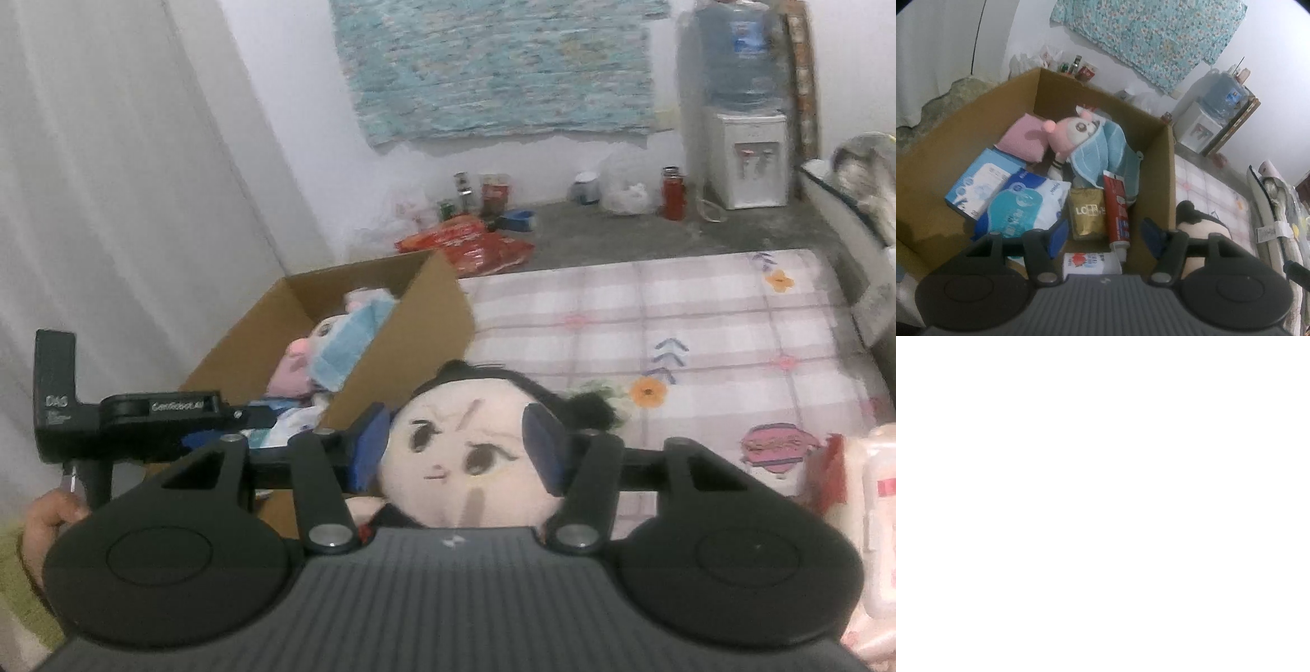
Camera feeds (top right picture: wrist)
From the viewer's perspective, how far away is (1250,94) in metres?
1.16

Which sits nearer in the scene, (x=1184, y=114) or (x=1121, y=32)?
(x=1121, y=32)

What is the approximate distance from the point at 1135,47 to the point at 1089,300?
1666 mm

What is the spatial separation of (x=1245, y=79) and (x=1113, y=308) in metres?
1.69

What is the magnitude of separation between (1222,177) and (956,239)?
6.280ft

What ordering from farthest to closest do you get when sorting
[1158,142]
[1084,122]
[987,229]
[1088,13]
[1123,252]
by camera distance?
[1088,13] > [1158,142] > [1084,122] > [1123,252] > [987,229]

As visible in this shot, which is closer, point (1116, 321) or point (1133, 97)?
point (1116, 321)

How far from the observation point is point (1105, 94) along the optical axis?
1.127 feet

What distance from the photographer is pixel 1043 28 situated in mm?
1175

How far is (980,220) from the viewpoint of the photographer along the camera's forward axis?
7.33 inches

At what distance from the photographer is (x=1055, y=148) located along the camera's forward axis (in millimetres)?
299

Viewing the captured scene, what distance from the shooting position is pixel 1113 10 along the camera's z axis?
1103 millimetres

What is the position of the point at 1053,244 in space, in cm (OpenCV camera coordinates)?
(-2.6, 3.6, 9.3)

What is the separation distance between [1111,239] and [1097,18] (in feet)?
5.34

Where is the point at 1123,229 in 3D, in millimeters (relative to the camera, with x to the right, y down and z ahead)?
(26, 73, 254)

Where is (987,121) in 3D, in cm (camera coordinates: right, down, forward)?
(-17.6, -8.0, 24.4)

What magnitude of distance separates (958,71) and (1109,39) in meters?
1.17

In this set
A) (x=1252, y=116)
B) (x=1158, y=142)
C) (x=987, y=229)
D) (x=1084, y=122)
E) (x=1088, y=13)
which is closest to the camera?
(x=987, y=229)

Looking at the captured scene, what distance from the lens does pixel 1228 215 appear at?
0.45 meters

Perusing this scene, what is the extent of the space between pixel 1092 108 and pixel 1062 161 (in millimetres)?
135

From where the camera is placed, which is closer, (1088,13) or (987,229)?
(987,229)

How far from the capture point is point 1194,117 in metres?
1.42

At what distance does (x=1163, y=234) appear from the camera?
9.7 centimetres
